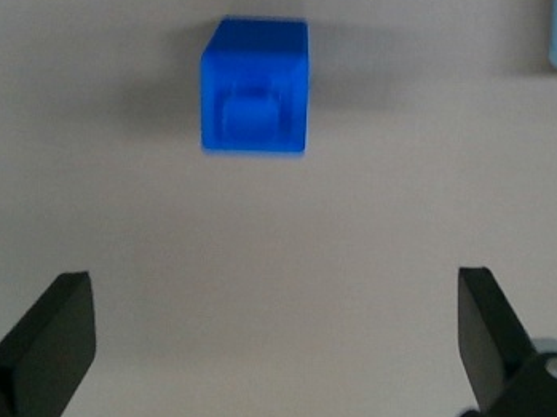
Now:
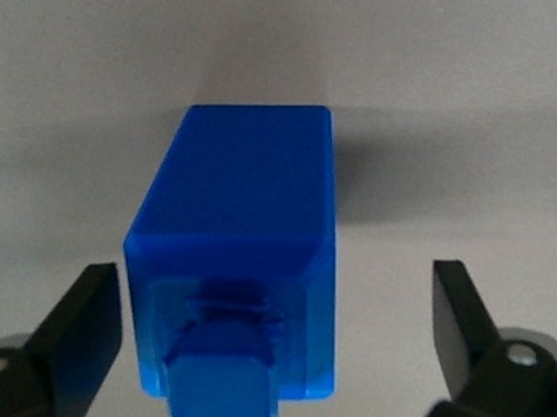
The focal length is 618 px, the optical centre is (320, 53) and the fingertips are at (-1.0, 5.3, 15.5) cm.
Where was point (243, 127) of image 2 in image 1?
[256, 25]
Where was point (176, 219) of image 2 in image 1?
[227, 51]
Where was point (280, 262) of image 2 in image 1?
[281, 65]
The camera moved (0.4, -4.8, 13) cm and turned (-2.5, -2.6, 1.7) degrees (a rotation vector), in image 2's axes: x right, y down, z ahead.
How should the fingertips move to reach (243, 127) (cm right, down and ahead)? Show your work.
In image 1: (256, 25)
Lens distortion: small
With the camera's turn undone = (256, 25) rotated by (2.5, 2.6, -1.7) degrees = (283, 0)
Shift in y = 0 - 127 = -127 px
Pixels from centre = 0 - 53 = -53 px
Depth = (focal length × move down - pixels from centre × move ahead) / shift = (618 × (-4.8) - (-53) × 13) / (-127) = (-2966.4 - (-689)) / (-127) = -2277.4 / (-127) = 17.9 cm
Right of the camera = (x - centre x) × depth / focal length = (243 - 320) × 17.9 / 618 = -2.2 cm
Down from the camera = (y - centre y) × depth / focal length = (127 - 53) × 17.9 / 618 = 2.1 cm
From the fingertips = (right, down, depth) - fingertips = (-2.2, 2.1, 17.9) - (-1.0, 5.3, 15.5) = (-1.2, -3.2, 2.4) cm
Is that point where the fingertips would close? no
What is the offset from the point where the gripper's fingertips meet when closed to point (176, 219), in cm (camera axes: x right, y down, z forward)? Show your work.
In image 1: (227, 51)
Lens distortion: small
With the camera's turn undone = (227, 51) rotated by (2.5, 2.6, -1.7) degrees = (255, 26)
Shift in y = 26 - 219 = -193 px
Pixels from centre = 26 - 53 = -27 px
Depth = (focal length × move down - pixels from centre × move ahead) / shift = (618 × (-4.8) - (-27) × 13) / (-193) = (-2966.4 - (-351)) / (-193) = -2615.4 / (-193) = 13.6 cm
Right of the camera = (x - centre x) × depth / focal length = (176 - 320) × 13.6 / 618 = -3.2 cm
Down from the camera = (y - centre y) × depth / focal length = (219 - 53) × 13.6 / 618 = 3.7 cm
From the fingertips = (right, down, depth) - fingertips = (-3.2, 3.7, 13.6) - (-1.0, 5.3, 15.5) = (-2.2, -1.6, -1.9) cm
Is that point where the fingertips would close? no
